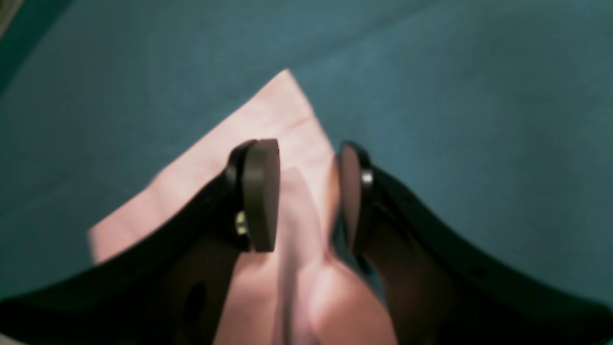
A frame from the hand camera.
In this image, which is closer: pixel (169,50) or pixel (90,90)? Tell me briefly. -> Pixel (169,50) is closest.
Estimate the camera's range to pixel (34,121). A rough figure will do. Tell me briefly. -> It's roughly 0.22 meters from the lens.
distance camera pixel (163,91)
A rough figure will do. Tell me briefly. -> Somewhere near 0.17 meters.
From where this photo was taken, how far away is pixel (63,209)? A rough figure will do. Tell me briefly. -> Estimated at 0.20 meters.
